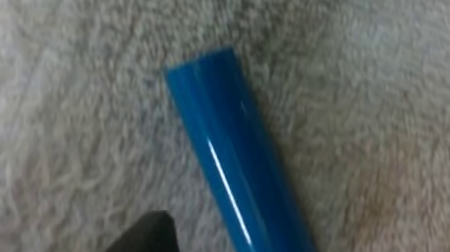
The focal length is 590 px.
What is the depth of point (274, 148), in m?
0.152
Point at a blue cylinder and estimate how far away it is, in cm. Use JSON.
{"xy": [216, 106], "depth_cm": 14.1}
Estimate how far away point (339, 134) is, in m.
0.155
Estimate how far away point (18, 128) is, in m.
0.147
